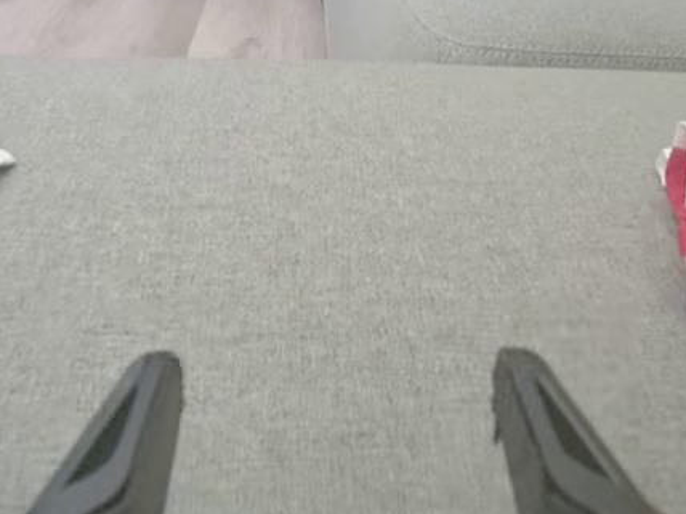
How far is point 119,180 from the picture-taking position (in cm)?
27.9

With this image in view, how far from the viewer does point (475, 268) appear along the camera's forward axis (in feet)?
0.791

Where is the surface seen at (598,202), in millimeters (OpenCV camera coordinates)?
(90, -19, 278)

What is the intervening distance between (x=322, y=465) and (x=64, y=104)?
231mm

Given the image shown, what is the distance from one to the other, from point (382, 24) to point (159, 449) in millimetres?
684

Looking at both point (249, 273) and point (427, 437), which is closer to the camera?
point (427, 437)

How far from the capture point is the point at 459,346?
0.692 feet

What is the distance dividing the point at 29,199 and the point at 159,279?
0.069m

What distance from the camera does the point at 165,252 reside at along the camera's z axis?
0.242 meters

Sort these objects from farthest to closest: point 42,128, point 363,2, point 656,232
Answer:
point 363,2 > point 42,128 > point 656,232

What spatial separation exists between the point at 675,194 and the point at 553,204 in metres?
0.040

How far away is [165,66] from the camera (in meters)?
0.394

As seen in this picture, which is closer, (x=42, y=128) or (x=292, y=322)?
(x=292, y=322)

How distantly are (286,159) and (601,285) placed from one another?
0.412 ft

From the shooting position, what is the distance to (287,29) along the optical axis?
1.709 metres

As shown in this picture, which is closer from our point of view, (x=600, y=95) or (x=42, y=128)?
(x=42, y=128)

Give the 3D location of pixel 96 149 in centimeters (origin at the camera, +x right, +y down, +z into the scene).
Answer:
(-9.4, -4.1, 30.2)

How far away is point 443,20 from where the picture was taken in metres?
0.643

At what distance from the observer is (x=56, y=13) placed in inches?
66.91

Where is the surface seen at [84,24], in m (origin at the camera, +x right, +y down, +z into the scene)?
(-0.532, -0.477, 1.637)

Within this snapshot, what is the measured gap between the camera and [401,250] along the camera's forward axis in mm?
247

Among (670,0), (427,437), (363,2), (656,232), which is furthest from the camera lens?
(363,2)
